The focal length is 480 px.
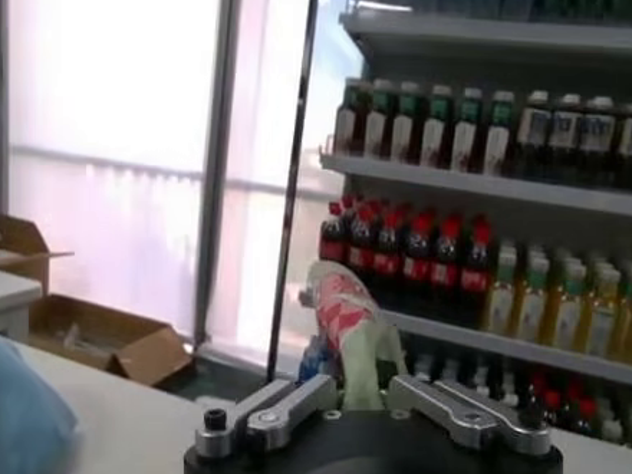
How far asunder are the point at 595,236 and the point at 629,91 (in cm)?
38.5

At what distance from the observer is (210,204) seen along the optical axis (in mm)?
2028

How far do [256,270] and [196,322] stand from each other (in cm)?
37.6

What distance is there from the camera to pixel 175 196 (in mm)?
2105

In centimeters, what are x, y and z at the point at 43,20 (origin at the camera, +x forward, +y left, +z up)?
(222.4, 125.0, 99.0)

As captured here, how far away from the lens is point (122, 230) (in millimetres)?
2221

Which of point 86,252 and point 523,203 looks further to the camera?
point 86,252

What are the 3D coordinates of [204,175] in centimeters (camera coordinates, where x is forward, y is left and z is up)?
(202.2, 46.9, 25.6)

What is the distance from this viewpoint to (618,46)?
989 mm

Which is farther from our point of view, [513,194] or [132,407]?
[513,194]

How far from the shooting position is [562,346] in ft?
3.449

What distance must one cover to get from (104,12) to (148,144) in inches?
23.71

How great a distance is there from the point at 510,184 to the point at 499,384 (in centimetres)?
50.6

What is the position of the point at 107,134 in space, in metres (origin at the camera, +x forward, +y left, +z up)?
(2.185, 0.949, 0.464)

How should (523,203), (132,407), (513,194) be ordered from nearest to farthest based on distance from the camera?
1. (132,407)
2. (513,194)
3. (523,203)

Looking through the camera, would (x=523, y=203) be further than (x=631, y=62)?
Yes

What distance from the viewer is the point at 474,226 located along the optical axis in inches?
50.03

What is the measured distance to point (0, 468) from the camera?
38.3 cm

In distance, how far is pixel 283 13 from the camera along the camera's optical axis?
6.124 feet

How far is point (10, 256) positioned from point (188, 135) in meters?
1.003

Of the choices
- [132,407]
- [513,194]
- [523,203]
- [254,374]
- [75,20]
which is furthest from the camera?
[75,20]

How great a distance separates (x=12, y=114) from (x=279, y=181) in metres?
1.455

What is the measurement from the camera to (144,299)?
2.225 metres
